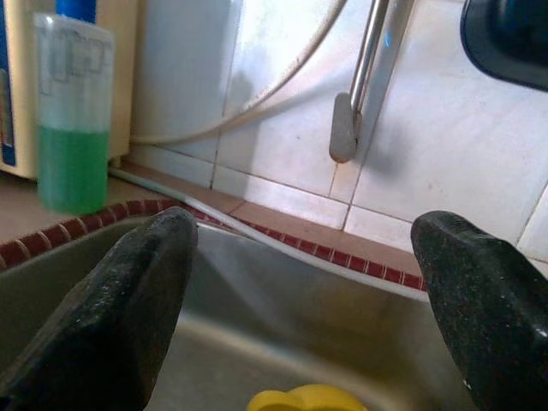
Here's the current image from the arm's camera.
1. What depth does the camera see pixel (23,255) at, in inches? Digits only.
11
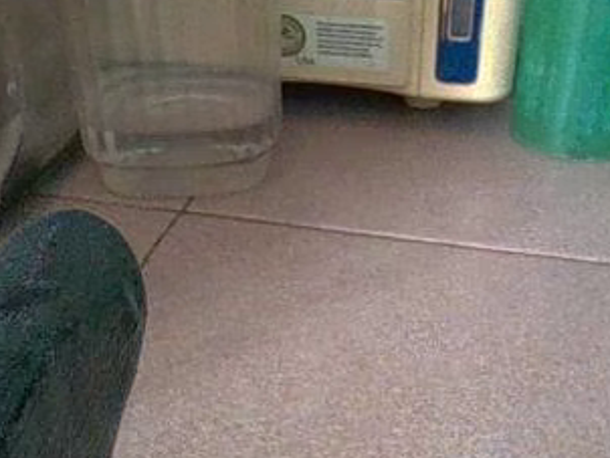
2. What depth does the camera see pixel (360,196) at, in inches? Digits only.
13
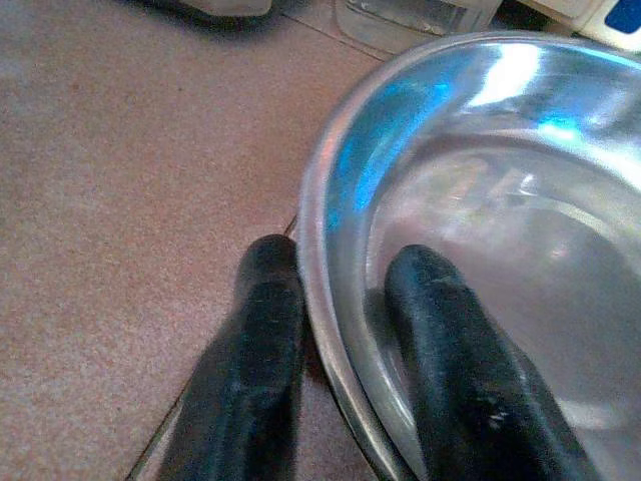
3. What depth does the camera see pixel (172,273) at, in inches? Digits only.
4
